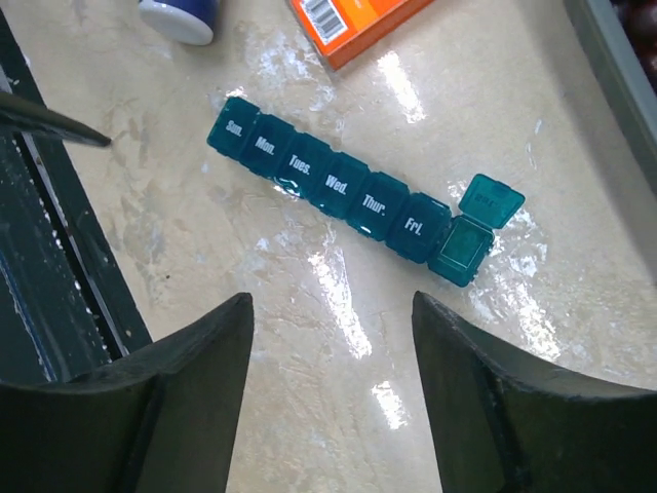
- How far in front of the end effector tip, along its axis, is the teal pill-organizer strip at 416,225?
- 3.6 in
- Need the left-right offset of the teal pill-organizer strip at 416,225 wrt the fingertips.
- Right 2.0 in
